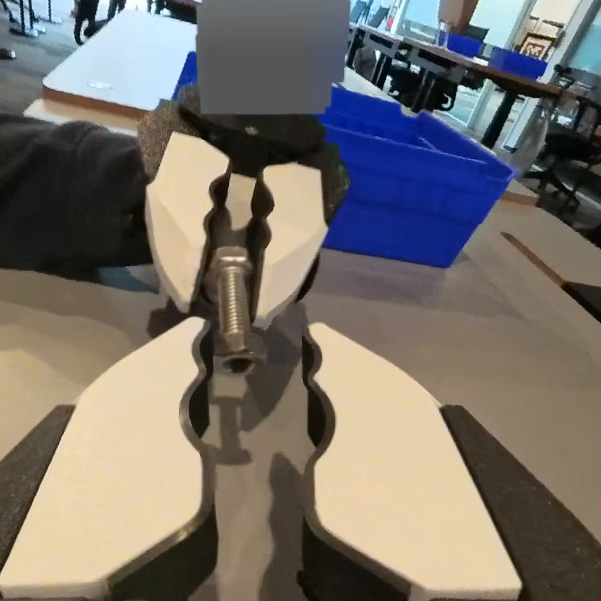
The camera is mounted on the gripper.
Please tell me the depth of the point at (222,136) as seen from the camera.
approximately 22.3 cm
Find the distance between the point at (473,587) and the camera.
approximately 5.9 cm
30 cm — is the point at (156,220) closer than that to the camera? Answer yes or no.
yes
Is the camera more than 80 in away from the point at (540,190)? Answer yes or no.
yes
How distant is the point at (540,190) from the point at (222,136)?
approximately 477.7 cm
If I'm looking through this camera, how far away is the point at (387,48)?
approximately 448.0 cm
